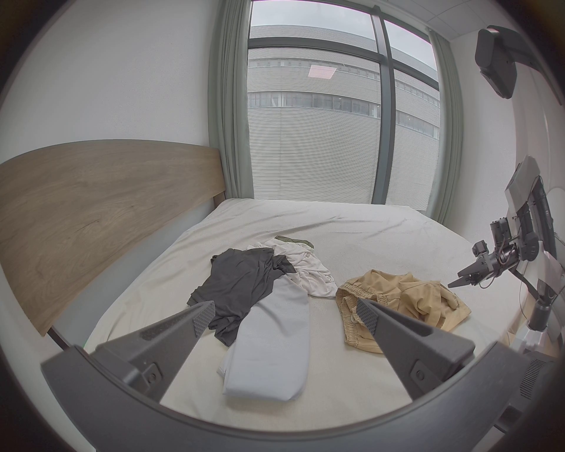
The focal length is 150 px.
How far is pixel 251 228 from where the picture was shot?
0.806m

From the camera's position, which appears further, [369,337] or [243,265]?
[243,265]

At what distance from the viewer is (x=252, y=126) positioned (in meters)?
1.282

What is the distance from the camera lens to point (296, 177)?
148.3cm

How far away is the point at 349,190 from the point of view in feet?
5.077

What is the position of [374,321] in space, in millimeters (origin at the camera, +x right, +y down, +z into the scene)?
(54, 54, 71)

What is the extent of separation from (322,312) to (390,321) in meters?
0.362

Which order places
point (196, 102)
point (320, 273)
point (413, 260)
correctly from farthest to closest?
point (196, 102), point (413, 260), point (320, 273)

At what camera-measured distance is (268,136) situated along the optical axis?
4.355 feet

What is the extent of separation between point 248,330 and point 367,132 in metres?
1.844

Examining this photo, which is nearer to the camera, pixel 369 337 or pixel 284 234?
pixel 369 337

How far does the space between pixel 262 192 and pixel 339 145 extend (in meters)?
0.912

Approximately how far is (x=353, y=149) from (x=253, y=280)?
5.177 feet

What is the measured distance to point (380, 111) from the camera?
3.943ft

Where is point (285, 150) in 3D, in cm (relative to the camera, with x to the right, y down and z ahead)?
(3.5, -73.9, 138.3)

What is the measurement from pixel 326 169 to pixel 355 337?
57.97 inches

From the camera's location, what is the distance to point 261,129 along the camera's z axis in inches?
51.21

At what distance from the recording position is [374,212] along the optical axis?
112.6cm

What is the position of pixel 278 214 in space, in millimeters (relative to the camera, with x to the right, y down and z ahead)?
(-23, -86, 1031)

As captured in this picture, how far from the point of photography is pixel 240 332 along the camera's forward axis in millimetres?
279

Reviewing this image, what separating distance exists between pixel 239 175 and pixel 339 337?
134.7 centimetres

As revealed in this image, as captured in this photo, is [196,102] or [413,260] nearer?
[413,260]

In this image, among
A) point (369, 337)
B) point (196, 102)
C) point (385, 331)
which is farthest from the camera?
point (196, 102)
